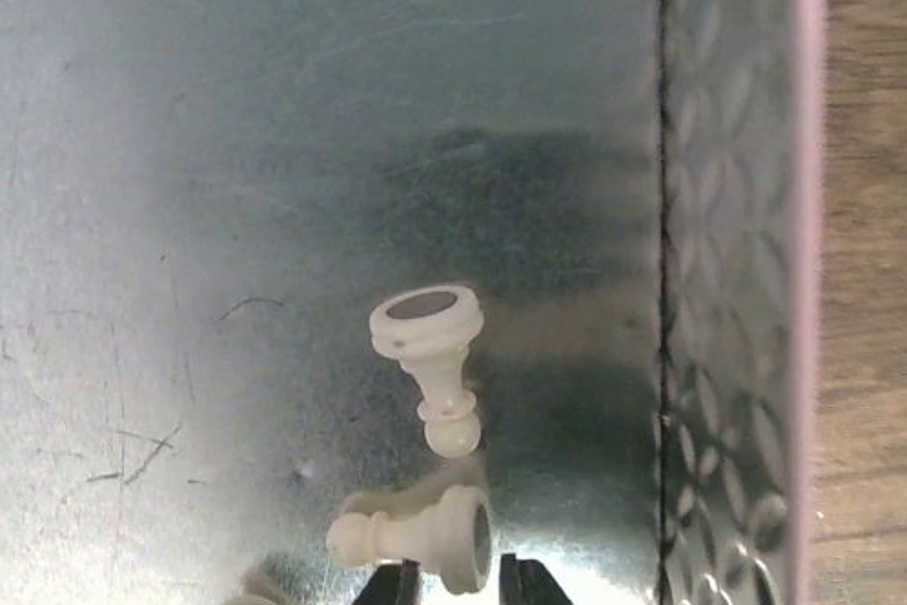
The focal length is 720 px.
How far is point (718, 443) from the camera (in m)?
0.091
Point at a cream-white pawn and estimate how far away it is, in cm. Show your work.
Position in the image: (443, 536)
Opposite edges: (326, 539), (490, 539)
Size in the image = 490 - 326 = 164 px
Actual size: about 2.6 cm
Depth = focal length * actual size / size in the image = 720 * 2.6 / 164 = 11.4 cm
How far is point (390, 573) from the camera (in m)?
0.086
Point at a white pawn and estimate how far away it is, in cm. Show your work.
Position in the image: (423, 328)
Opposite edges: (427, 288), (427, 441)
Size in the image = 441 - 288 = 153 px
Actual size: about 2.4 cm
Depth = focal length * actual size / size in the image = 720 * 2.4 / 153 = 11.3 cm
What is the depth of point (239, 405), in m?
0.115
